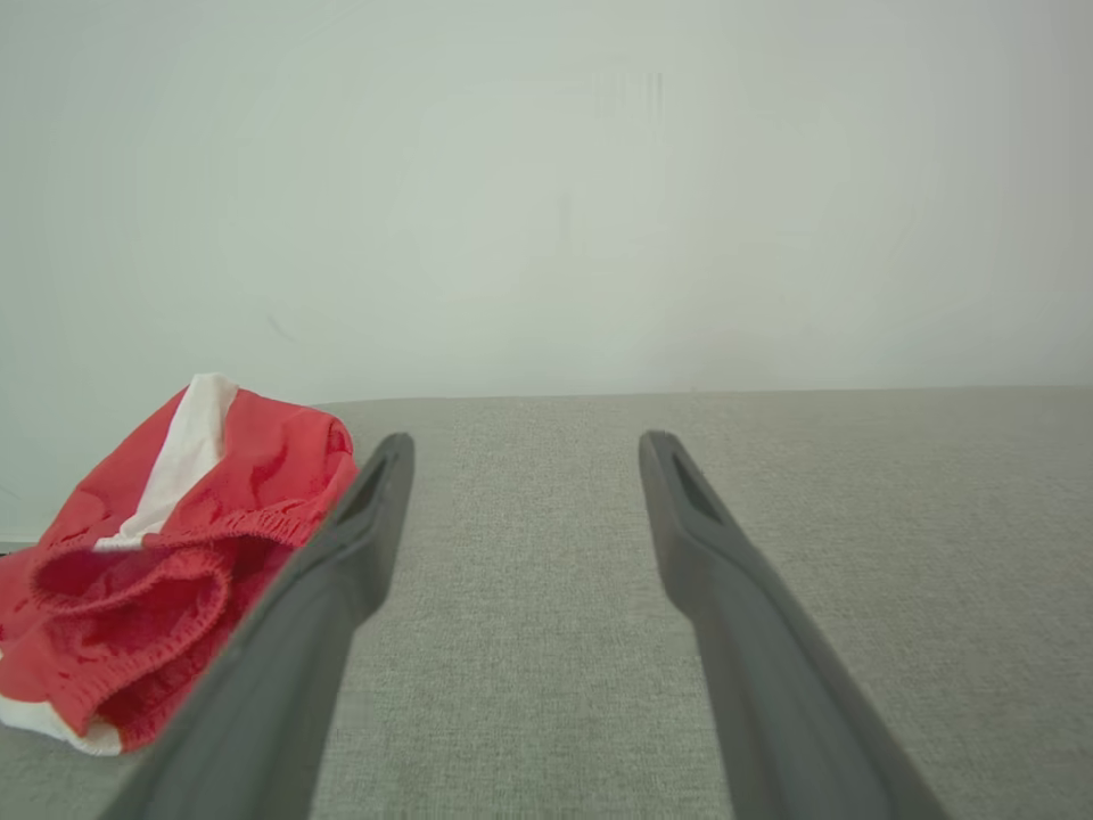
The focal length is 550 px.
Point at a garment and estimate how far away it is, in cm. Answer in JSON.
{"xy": [81, 628], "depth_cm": 21.7}
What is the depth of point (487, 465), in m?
0.36
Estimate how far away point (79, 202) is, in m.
0.56
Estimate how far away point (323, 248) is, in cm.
57.3
